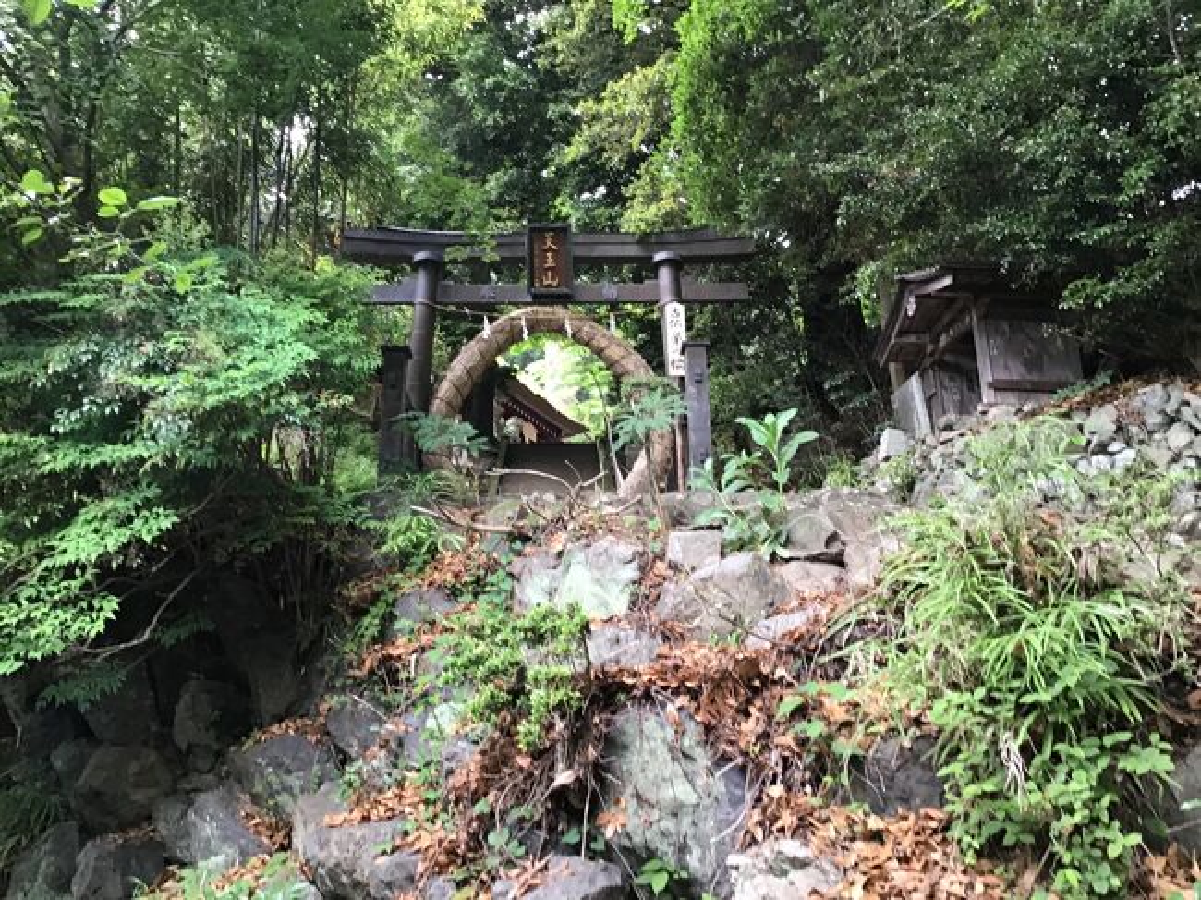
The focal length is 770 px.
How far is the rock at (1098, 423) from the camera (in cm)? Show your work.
Edge pixels: (1102, 405), (1102, 447)
Actual size ≈ 35.9 cm
Apparent size = 447 - 405 = 42 px
Distance from the camera = focal length × actual size / apparent size = 770 × 35.9 / 42 = 658.2 cm
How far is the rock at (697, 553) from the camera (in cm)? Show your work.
Edge pixels: (665, 550), (721, 550)
Actual size ≈ 40.3 cm
Apparent size = 721 - 665 = 56 px
Distance from the camera = focal length × actual size / apparent size = 770 × 40.3 / 56 = 554.1 cm
